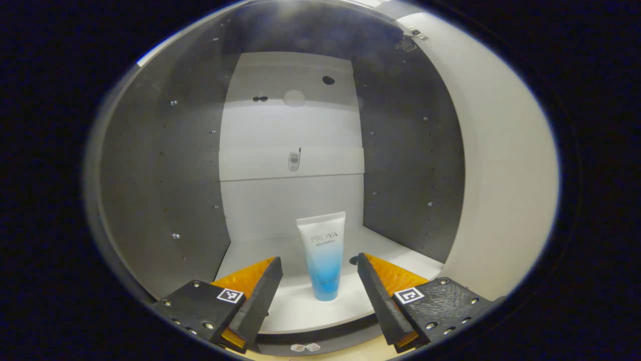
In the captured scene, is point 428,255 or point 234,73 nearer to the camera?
point 428,255

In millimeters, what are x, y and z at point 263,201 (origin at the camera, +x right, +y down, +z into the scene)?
(-129, 48, 347)

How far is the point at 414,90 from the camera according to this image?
214mm

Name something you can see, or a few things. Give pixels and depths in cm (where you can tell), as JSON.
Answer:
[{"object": "pale back panel", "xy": [293, 201], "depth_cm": 36.9}, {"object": "cabinet floor", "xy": [400, 260], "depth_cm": 23.1}, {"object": "cabinet door", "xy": [501, 165]}, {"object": "dark side walls", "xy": [165, 201]}, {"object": "tube", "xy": [323, 255], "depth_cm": 14.0}]

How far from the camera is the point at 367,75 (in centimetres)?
33.9

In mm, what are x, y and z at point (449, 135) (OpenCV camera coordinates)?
(195, -81, 172)

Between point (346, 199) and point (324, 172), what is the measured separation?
4.07 inches

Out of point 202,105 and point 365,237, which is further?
point 365,237

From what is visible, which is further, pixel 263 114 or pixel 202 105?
pixel 263 114

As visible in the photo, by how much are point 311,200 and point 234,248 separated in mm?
226

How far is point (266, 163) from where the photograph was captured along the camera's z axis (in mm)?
344

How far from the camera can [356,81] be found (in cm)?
39.9

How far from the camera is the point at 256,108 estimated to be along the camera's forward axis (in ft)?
1.09

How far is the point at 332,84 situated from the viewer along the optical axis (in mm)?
390

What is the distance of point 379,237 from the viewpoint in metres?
0.35

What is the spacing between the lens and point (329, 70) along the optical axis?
0.38 m

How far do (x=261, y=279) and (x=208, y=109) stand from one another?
31.4 centimetres

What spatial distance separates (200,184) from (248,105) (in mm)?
252
